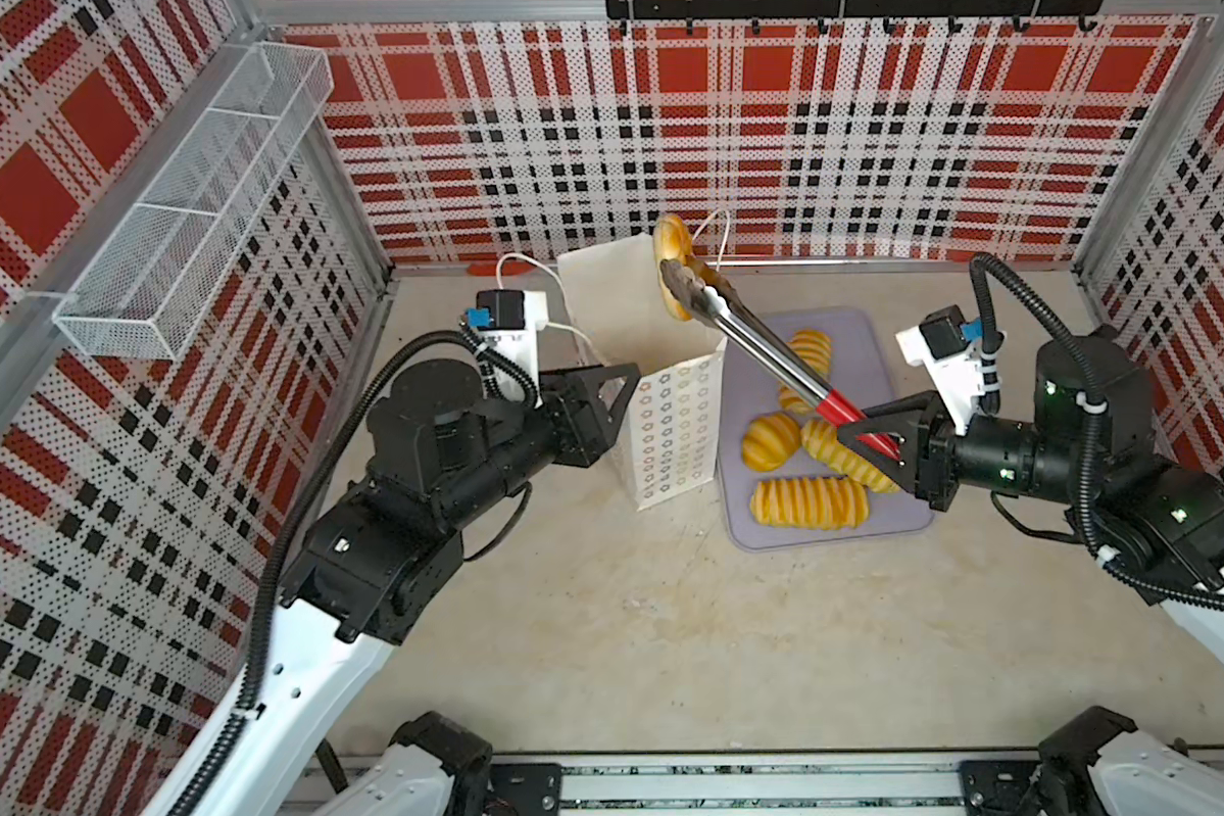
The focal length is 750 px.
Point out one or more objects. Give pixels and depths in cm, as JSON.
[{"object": "round striped bun", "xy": [770, 438], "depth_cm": 97.5}, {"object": "white wire mesh basket", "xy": [147, 289], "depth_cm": 69.6}, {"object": "bottom ridged bread loaf", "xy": [783, 502], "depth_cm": 91.9}]
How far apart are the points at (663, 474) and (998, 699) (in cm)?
45.0
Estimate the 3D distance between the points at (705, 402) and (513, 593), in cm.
33.2
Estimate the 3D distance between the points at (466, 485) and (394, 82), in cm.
71.4
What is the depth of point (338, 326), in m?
1.161
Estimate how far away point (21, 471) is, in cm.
62.1
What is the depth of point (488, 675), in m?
0.832
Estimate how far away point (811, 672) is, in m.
0.838
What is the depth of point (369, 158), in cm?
110.5
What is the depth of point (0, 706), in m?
0.597
